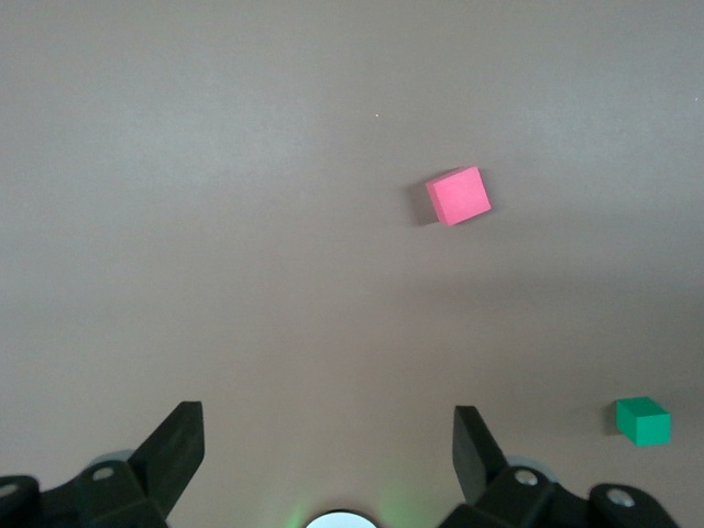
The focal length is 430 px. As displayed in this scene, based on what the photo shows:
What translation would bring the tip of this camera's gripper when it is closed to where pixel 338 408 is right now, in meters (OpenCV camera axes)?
(-0.017, 0.160, 0.511)

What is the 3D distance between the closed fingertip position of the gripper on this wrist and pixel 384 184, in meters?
0.476

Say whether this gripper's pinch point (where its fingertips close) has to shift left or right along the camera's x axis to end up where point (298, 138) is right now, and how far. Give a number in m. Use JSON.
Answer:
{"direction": "left", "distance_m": 0.068}

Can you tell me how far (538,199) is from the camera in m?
0.605

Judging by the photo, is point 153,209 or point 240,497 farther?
point 240,497

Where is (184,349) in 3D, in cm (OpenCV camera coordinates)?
(-26.5, 12.4, 65.7)

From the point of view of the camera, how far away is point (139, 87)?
1.887 feet

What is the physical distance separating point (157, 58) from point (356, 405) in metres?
0.575

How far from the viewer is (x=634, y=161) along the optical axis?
59.3cm

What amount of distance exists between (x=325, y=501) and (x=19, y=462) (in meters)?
0.509

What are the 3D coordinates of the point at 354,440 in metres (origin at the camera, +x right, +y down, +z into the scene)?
(-0.001, 0.278, 0.687)

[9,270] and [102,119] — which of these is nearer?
[102,119]

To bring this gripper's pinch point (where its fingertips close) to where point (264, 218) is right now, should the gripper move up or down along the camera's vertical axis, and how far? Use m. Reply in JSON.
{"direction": "up", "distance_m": 0.135}

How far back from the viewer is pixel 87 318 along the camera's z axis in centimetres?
64.7

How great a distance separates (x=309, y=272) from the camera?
62.9cm

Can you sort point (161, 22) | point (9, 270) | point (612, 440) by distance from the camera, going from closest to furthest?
point (161, 22) < point (9, 270) < point (612, 440)

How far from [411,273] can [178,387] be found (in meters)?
0.407

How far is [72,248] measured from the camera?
2.045 feet

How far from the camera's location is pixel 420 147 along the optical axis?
59.1cm

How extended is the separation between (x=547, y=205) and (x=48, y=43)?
715mm

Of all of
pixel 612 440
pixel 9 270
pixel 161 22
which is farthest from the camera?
pixel 612 440

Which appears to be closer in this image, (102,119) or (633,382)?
(102,119)

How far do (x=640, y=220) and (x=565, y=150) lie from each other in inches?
6.04

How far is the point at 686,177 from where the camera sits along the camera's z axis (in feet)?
1.958

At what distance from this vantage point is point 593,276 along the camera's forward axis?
62.8 cm

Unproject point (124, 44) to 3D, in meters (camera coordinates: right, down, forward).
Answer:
(-0.308, -0.299, 0.564)
